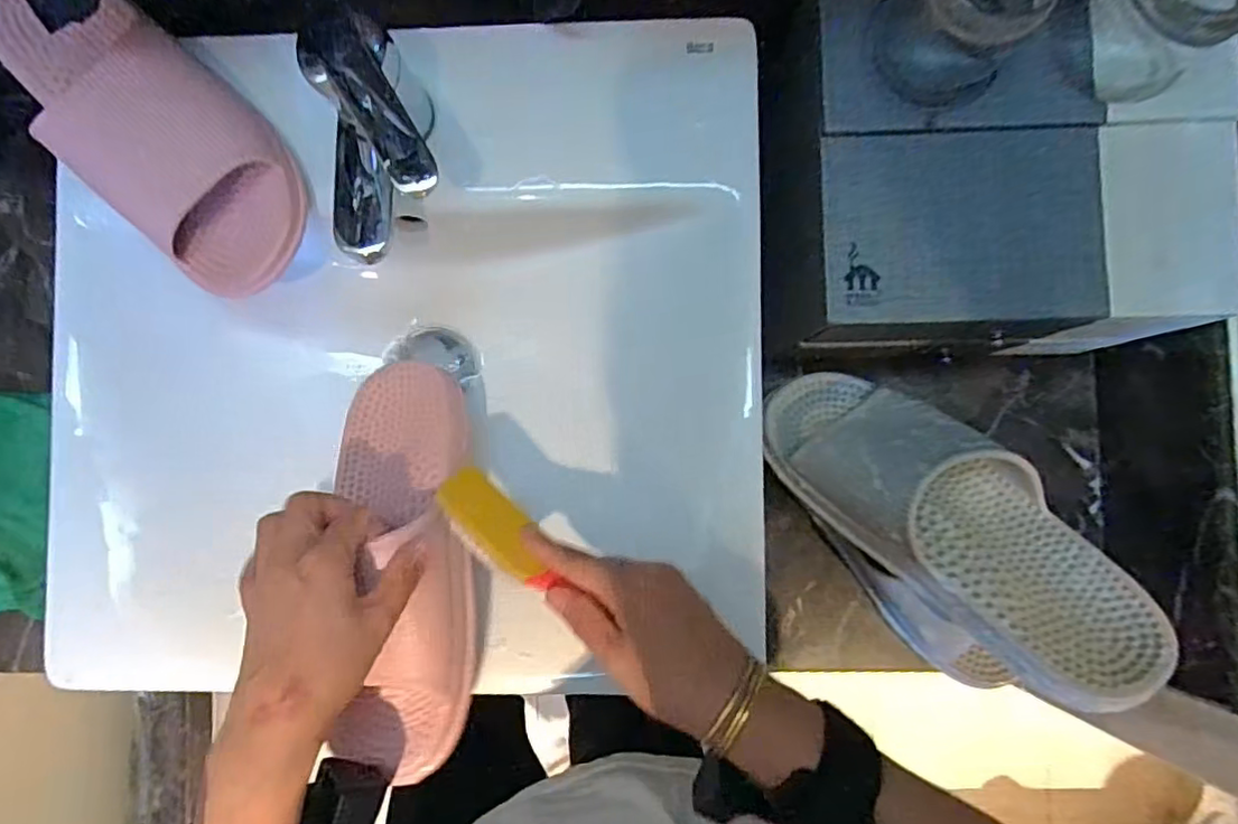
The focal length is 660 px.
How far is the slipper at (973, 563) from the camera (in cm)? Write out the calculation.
Opposite edges: (801, 375), (1113, 713)
Real span across the view ≈ 29.5 cm
Span in the image = √((1113 − 801)² + (713 − 375)²) = 460 px
Distance = focal length × real span / span in the image = 660 × 29.5 / 460 = 42.3 cm
